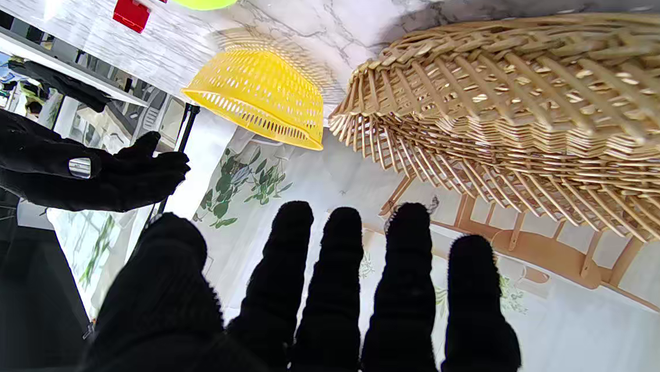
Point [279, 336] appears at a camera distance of 3.9 in.
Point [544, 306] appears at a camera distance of 22.0 in.
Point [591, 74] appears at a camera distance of 5.4 in.
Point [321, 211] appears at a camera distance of 33.0 in.
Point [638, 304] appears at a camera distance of 21.1 in.
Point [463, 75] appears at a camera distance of 6.5 in.
